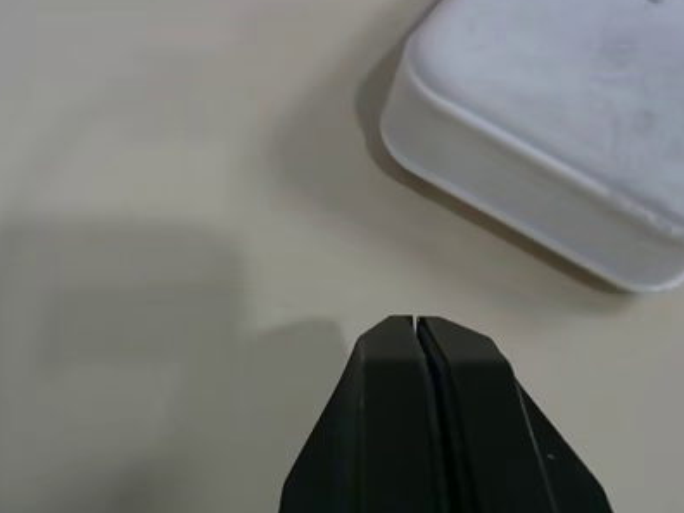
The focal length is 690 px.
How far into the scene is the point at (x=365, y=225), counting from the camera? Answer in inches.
5.5 in
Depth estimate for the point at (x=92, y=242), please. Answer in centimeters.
13.0 cm
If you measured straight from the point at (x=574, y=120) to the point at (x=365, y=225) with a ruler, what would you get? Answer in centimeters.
4.5 cm
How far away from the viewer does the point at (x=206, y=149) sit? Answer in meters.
0.144 m
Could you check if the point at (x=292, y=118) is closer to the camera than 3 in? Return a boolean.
false
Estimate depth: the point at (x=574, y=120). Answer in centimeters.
12.6 cm
